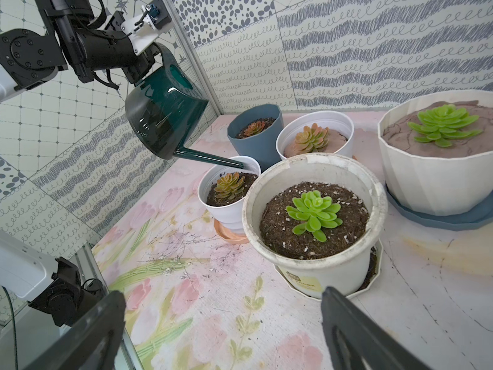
Is the large white pot at pixel (334, 276) positioned to the left or right of the gripper in this frame?
=> right
Forward gap along the gripper's pointing direction between gripper tips and the large white pot at pixel (334, 276)? I need it in mm. No need to be exact. Leave out the unit.
=> 104
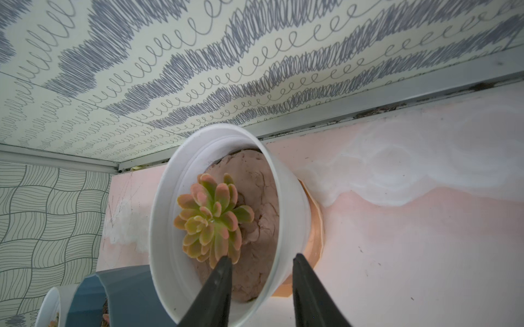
Is the orange-tipped succulent positioned to the left or right of the gripper in this frame?
=> left
Forward gap along the gripper's pointing direction between gripper tips and the orange-tipped succulent? I need it in mm. No need to be exact. Leave out the unit.
=> 35
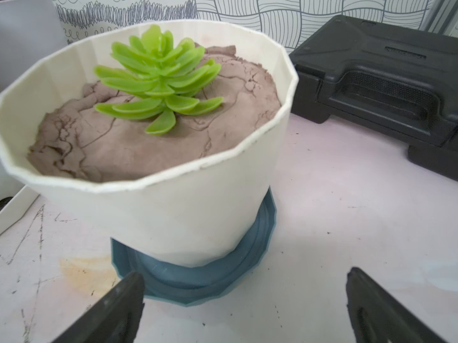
Is the white pot at pixel (182, 213) positioned to the left or right of the gripper in this frame?
=> left
Forward gap along the gripper's pointing direction between gripper tips and the green succulent at pixel (161, 77)? I need it in mm. No need to be exact. Leave out the unit.
=> 51
